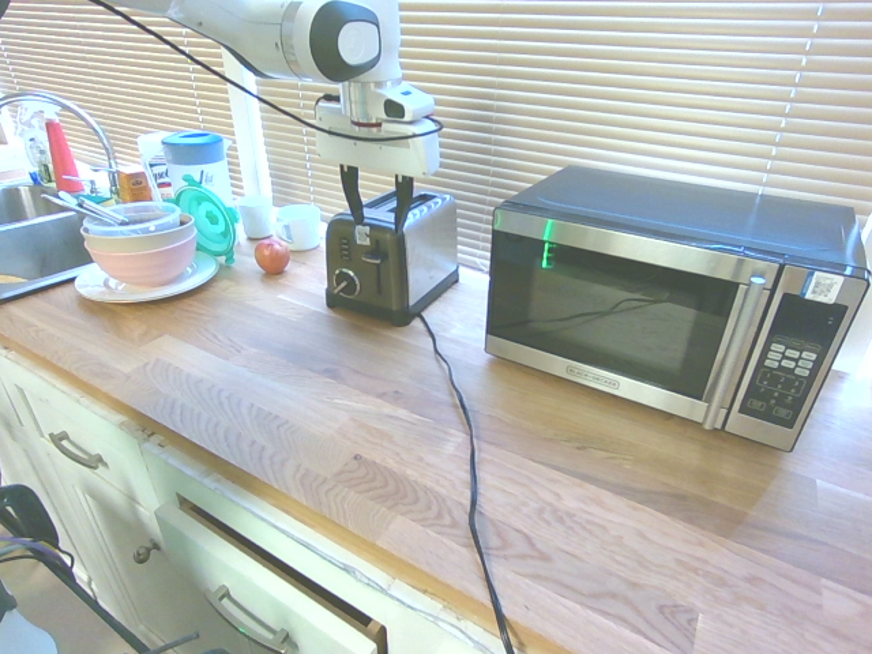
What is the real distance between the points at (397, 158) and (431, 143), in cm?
5.6
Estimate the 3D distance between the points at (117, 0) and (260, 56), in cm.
21.8
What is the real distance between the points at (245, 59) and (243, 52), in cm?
1.2
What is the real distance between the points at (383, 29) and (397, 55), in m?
0.042
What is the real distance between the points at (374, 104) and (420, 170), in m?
0.104
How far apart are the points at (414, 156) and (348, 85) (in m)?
0.123
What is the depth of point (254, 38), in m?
0.639
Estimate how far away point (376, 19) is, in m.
0.635
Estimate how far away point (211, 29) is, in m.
0.608
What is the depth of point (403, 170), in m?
0.760
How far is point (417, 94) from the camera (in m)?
0.721
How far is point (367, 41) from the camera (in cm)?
63.2
